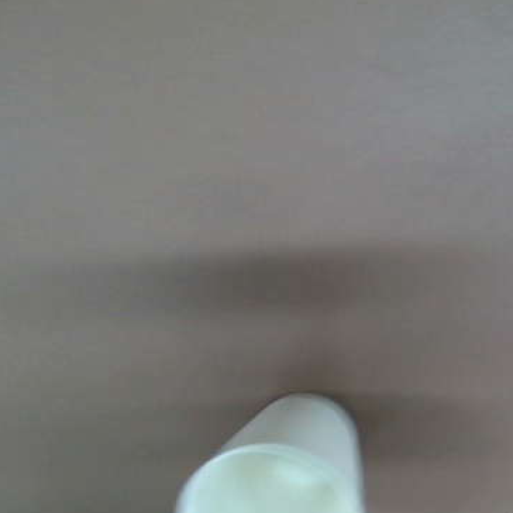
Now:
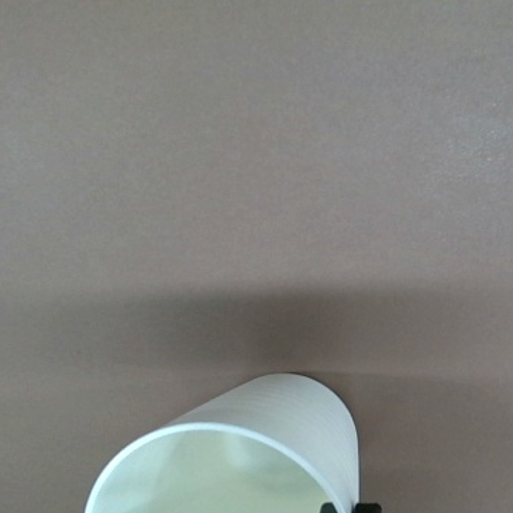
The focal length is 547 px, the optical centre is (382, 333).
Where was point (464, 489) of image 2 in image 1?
[437, 473]
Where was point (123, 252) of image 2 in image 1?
[188, 305]
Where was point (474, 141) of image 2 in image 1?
[444, 228]
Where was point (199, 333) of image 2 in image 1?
[244, 362]
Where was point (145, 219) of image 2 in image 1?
[204, 281]
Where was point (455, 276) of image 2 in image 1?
[431, 324]
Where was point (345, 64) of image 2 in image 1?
[350, 173]
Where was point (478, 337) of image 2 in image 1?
[447, 366]
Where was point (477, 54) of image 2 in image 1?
[446, 166]
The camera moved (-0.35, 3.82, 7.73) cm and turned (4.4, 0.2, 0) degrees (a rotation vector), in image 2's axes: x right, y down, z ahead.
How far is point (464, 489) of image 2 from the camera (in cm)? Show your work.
Same point in image 1: (437, 473)
Lens distortion: small
Without the rotation = (437, 473) rotated by (-4.4, -0.2, 0) degrees = (436, 519)
Disparity in y = 519 - 489 = 30 px
Pixels from centre = 519 - 333 = 186 px
Depth = (focal length · move down - pixels from centre · move ahead) / disparity = (547 · 3.82 - 186 · 7.73) / 30 = (2089.54 - 1437.78) / 30 = 651.76 / 30 = 21.7 cm
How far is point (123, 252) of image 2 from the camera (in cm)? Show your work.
Same point in image 1: (188, 305)
Lens distortion: small
Without the rotation = (188, 305) rotated by (-4.4, -0.2, 0) degrees = (186, 347)
Disparity in y = 347 - 252 = 95 px
Pixels from centre = 347 - 333 = 14 px
Depth = (focal length · move down - pixels from centre · move ahead) / disparity = (547 · 3.82 - 14 · 7.73) / 95 = (2089.54 - 108.22) / 95 = 1981.32 / 95 = 20.9 cm
